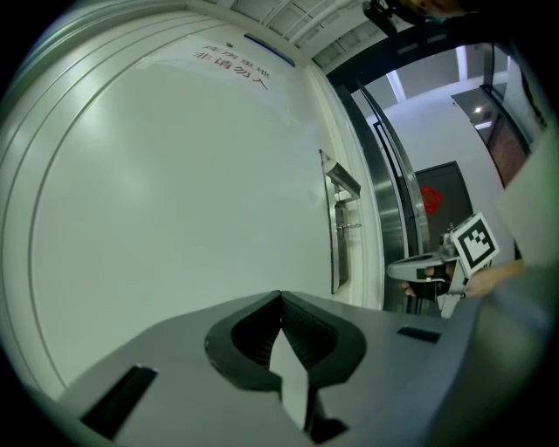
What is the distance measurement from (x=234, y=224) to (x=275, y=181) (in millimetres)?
95

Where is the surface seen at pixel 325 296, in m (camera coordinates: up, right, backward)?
(-0.136, 0.084, -0.223)

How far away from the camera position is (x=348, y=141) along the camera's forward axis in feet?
1.255

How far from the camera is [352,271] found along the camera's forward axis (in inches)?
11.39

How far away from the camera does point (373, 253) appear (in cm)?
30.9

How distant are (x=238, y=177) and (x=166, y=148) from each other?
0.304 ft

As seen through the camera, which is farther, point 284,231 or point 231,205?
point 284,231

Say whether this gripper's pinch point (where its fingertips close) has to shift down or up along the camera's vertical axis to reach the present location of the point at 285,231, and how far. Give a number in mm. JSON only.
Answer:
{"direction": "up", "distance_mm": 42}

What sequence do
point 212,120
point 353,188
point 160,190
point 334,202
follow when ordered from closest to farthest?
point 160,190, point 212,120, point 353,188, point 334,202

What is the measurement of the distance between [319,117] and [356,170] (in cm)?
23.2

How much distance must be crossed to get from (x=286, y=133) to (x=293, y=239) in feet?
0.702

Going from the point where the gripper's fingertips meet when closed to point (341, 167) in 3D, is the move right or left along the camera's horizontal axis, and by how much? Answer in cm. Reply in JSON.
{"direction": "right", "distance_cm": 8.4}

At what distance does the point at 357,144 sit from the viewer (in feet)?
1.354

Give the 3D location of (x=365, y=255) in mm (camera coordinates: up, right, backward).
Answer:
(-79, 214, -296)

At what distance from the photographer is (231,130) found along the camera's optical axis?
0.163m

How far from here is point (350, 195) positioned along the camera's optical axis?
0.256m

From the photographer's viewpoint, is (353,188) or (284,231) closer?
(284,231)

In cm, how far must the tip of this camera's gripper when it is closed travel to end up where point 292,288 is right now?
8.2

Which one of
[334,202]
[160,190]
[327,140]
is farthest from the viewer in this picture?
[327,140]

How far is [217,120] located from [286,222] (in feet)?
0.605

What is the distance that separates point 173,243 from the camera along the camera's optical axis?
0.346 ft

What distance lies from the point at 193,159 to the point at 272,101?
0.809 ft

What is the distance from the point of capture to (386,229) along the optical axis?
19.43 inches

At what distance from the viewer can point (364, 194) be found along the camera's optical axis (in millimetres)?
345

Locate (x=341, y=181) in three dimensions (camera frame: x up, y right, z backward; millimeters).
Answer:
(71, 98, -199)

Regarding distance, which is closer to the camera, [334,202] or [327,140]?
[334,202]

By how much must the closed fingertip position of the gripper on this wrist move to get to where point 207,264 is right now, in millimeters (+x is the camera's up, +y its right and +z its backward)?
(12, -83, -12)
